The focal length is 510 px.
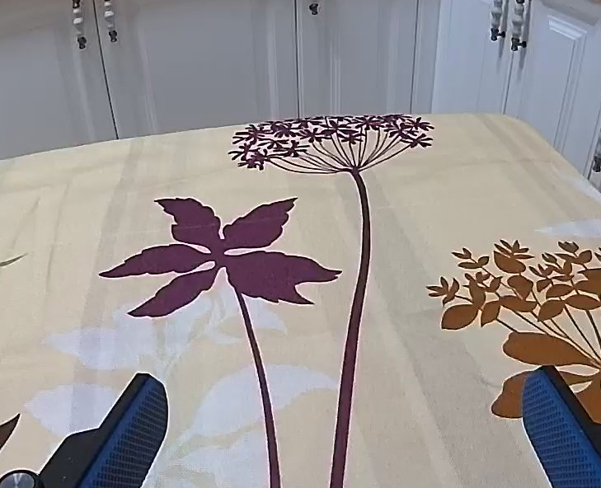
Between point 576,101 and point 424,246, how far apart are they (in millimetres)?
624

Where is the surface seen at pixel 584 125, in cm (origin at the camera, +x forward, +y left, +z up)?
(72.3, -46.4, 19.7)

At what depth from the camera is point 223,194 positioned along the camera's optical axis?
355mm

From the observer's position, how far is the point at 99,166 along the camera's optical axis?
15.80 inches

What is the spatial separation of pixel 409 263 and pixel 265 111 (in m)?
0.986

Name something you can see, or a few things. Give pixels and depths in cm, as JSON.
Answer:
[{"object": "floral tablecloth", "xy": [253, 204], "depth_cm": 34.5}]

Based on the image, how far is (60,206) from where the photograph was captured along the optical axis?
358 mm

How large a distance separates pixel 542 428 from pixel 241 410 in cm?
14.5

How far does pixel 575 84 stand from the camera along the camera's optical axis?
72.4cm

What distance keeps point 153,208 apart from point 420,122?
243 mm

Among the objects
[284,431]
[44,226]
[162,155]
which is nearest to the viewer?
[284,431]

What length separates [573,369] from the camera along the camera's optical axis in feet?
0.710

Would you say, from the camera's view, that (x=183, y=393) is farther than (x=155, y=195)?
No

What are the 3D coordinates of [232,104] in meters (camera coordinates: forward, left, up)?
(1.170, 0.166, 0.331)

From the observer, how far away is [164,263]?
29.8 centimetres

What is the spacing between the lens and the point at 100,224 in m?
0.335

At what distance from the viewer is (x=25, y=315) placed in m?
0.265

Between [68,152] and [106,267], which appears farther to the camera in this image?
[68,152]
